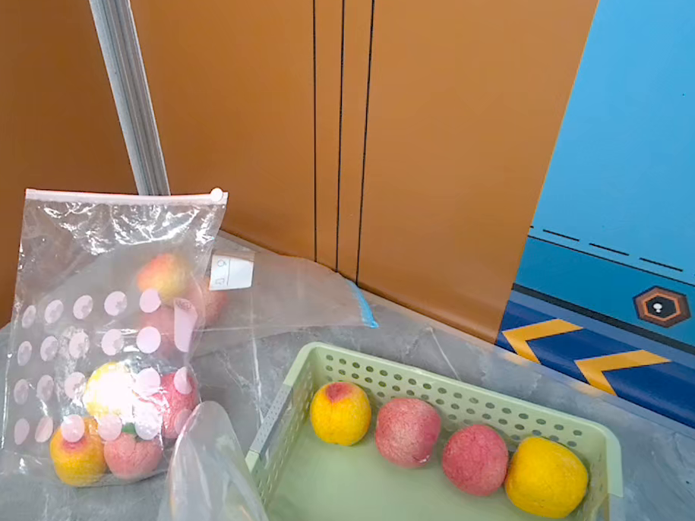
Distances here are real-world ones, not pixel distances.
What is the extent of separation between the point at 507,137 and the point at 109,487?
1.782 ft

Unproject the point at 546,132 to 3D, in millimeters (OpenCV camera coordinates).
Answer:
(185, -114, 557)

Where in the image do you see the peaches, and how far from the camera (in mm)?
(406,431), 511 mm

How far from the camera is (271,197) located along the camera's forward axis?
0.787 m

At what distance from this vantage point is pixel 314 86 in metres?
0.651

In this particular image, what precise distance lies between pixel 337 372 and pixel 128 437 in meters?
0.233

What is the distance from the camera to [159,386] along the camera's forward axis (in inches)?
19.33

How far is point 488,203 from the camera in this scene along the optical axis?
0.623 m

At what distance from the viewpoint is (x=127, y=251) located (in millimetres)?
599

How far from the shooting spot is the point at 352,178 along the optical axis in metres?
0.696

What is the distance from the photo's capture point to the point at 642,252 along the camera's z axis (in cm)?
57.3

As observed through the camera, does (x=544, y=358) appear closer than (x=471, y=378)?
No

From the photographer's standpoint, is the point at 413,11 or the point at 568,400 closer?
the point at 413,11

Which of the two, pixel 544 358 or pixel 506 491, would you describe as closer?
pixel 506 491

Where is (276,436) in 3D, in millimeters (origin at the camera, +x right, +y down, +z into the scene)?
(-73, 163, 495)

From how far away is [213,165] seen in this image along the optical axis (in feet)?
2.680

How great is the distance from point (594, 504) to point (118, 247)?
549 mm

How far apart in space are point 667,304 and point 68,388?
0.618m
